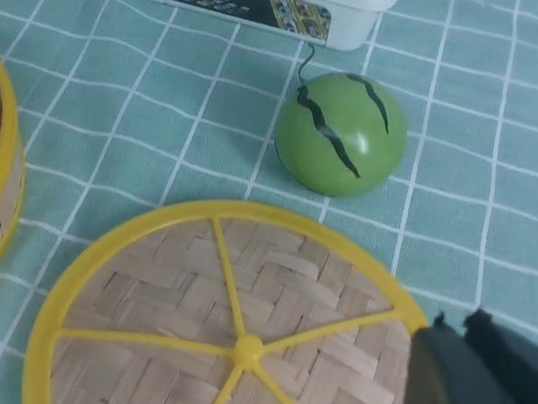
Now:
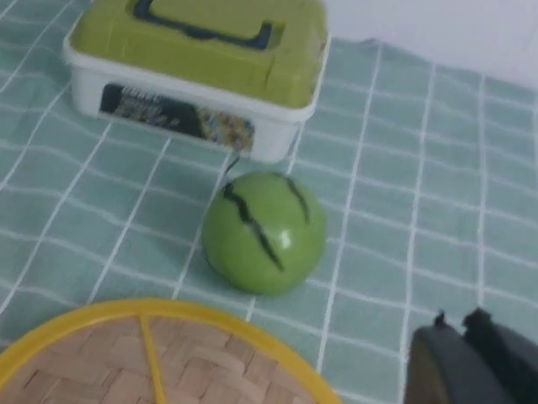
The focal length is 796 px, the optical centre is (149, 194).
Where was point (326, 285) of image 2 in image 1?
[405, 182]
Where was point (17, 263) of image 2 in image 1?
[88, 160]
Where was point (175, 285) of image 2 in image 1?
[248, 182]
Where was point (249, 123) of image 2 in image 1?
[325, 11]
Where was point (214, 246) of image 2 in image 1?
[288, 148]
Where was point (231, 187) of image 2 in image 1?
[305, 90]
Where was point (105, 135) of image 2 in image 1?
[171, 23]
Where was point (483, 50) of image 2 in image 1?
out of view
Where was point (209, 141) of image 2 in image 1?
[282, 28]
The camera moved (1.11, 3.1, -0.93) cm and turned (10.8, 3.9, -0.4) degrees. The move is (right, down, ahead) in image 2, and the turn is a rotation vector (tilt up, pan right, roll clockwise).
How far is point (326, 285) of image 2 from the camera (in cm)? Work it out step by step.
In image 1: (405, 182)
Lens distortion: small
With the camera's turn undone = (405, 182) rotated by (-10.8, -3.9, 0.4) degrees = (349, 334)
Disparity in y = 334 - 285 = 49 px
Pixels from centre = 334 - 194 = 140 px
Depth = (focal length * move down - pixels from centre * move ahead) / disparity = (796 * 3.1 - 140 * (-0.93)) / 49 = (2467.6 - (-130.2)) / 49 = 2597.8 / 49 = 53.0 cm
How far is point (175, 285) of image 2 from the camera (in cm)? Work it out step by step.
In image 1: (248, 182)
Lens distortion: small
With the camera's turn undone = (248, 182) rotated by (-10.8, -3.9, 0.4) degrees = (194, 334)
Disparity in y = 334 - 285 = 49 px
Pixels from centre = 334 - 194 = 140 px
Depth = (focal length * move down - pixels from centre * move ahead) / disparity = (796 * 3.1 - 140 * (-0.93)) / 49 = (2467.6 - (-130.2)) / 49 = 2597.8 / 49 = 53.0 cm
